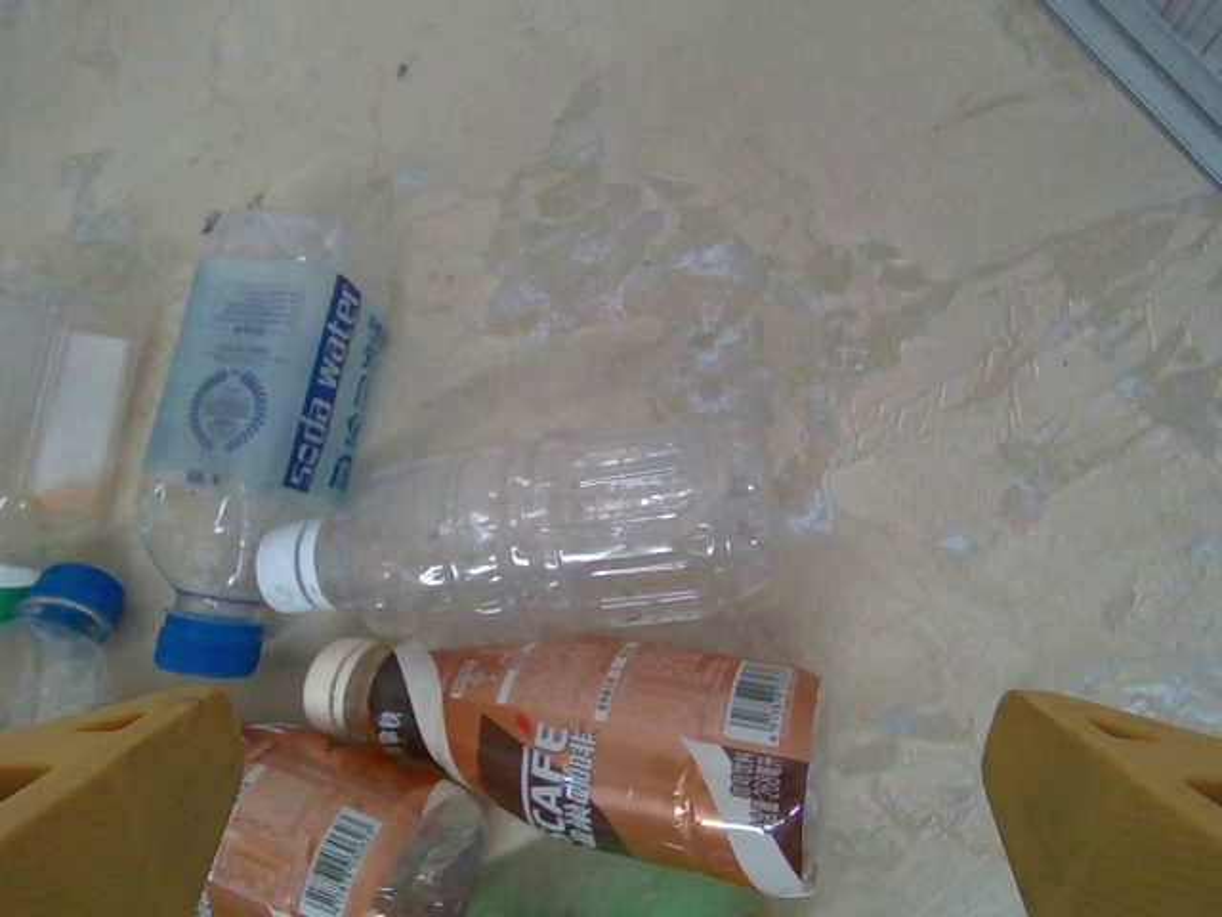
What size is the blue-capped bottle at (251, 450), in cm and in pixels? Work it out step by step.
Physical size ~ 16.0 cm
Endpoints: (193, 672), (314, 218)
Size in pixels = sqrt((314 - 193)**2 + (672 - 218)**2) = 470 px
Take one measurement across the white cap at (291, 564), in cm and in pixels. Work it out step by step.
Physical size ~ 2.8 cm
Endpoints: (287, 524), (297, 612)
Size in pixels = sqrt((297 - 287)**2 + (612 - 524)**2) = 89 px
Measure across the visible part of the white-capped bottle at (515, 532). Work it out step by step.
Physical size ~ 5.6 cm
Endpoints: (505, 447), (528, 637)
Size in pixels = sqrt((528 - 505)**2 + (637 - 447)**2) = 191 px
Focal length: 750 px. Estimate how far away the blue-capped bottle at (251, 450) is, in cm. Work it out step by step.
Depth = focal length * physical size / size in pixels = 750 * 16.0 / 470 = 25.5 cm
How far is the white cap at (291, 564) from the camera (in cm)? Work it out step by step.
Depth = focal length * physical size / size in pixels = 750 * 2.8 / 89 = 23.6 cm
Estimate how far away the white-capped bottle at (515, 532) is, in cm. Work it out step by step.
Depth = focal length * physical size / size in pixels = 750 * 5.6 / 191 = 22.0 cm
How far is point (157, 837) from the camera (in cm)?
7.9
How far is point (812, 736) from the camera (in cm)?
18.2
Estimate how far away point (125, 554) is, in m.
0.305
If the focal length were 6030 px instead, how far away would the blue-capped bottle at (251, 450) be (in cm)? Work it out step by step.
Depth = focal length * physical size / size in pixels = 6030 * 16.0 / 470 = 205.3 cm
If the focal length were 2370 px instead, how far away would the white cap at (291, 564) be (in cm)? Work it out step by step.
Depth = focal length * physical size / size in pixels = 2370 * 2.8 / 89 = 74.6 cm
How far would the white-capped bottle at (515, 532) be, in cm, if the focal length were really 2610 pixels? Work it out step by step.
Depth = focal length * physical size / size in pixels = 2610 * 5.6 / 191 = 76.5 cm
